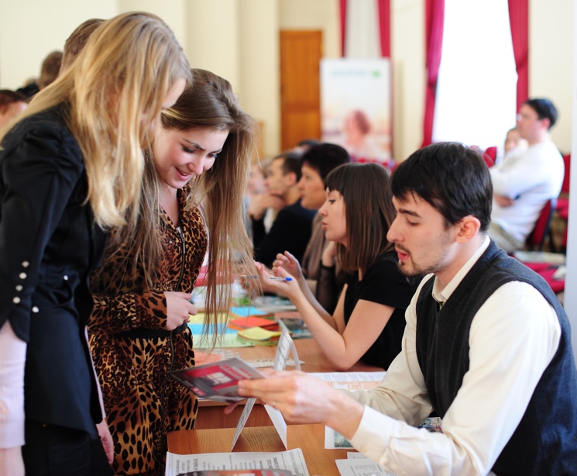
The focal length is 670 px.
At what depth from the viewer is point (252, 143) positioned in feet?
6.35

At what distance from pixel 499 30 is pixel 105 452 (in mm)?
6410

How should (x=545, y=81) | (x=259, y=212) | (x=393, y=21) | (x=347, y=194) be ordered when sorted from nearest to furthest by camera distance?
(x=347, y=194), (x=259, y=212), (x=545, y=81), (x=393, y=21)

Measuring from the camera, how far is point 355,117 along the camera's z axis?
848cm

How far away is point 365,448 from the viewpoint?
1.25 meters

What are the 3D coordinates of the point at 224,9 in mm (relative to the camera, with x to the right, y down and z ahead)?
(-857, -3078, 8984)

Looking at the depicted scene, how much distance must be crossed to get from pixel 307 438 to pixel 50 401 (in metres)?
0.64

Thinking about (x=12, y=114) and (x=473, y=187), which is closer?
(x=473, y=187)

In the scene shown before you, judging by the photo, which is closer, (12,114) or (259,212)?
(12,114)

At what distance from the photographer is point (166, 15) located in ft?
27.7

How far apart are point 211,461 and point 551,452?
697 millimetres

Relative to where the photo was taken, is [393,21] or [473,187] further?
[393,21]

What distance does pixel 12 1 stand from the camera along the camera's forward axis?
24.8 feet

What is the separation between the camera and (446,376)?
56.8 inches

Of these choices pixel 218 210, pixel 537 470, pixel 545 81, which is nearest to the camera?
pixel 537 470

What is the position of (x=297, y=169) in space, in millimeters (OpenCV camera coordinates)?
(59, -434, 4219)

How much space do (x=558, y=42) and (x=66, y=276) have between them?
19.3 feet

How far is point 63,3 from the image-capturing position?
25.5ft

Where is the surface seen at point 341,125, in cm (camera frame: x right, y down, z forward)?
(68, -144, 849)

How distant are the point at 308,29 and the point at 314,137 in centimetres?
161

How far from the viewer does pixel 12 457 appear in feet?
3.62

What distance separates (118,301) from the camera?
1.58 metres

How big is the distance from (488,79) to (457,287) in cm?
604
